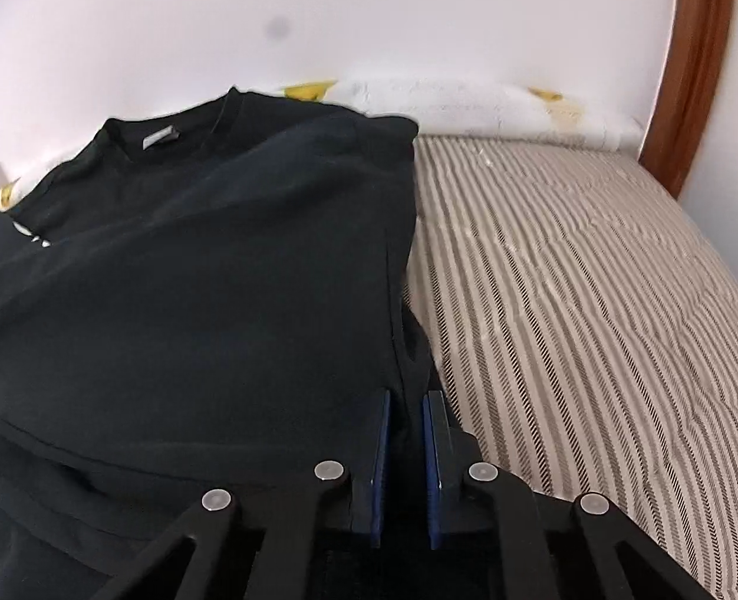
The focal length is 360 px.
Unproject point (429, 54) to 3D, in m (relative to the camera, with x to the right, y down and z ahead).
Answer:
(0.057, -0.258, 0.317)

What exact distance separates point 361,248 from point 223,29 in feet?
1.06

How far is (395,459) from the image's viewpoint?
0.11 metres

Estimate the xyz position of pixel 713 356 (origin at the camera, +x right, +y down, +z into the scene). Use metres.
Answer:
(0.209, 0.033, 0.147)

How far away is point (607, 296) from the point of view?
0.18 m

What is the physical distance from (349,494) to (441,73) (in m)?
0.39

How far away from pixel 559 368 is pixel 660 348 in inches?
2.83

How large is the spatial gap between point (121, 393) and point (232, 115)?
0.26 metres

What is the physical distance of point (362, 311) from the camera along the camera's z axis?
0.15 m

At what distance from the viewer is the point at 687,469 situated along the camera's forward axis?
0.354ft

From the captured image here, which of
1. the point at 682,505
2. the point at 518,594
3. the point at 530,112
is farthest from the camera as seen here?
the point at 530,112

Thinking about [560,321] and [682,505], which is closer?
[682,505]

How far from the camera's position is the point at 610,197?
26.0 centimetres

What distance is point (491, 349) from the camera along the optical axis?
6.51 inches

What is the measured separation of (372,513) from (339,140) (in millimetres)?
227

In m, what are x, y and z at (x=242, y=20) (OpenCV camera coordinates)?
(-0.140, -0.290, 0.282)

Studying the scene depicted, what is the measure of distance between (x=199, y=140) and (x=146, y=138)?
0.223ft

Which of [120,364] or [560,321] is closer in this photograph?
[120,364]

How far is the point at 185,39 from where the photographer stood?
0.940 feet

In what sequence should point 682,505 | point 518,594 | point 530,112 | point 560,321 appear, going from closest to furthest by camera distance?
point 518,594 → point 682,505 → point 560,321 → point 530,112

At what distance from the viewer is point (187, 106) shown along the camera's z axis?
34.3 cm

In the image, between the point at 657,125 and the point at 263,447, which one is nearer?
the point at 263,447

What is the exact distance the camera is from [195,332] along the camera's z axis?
0.15 meters
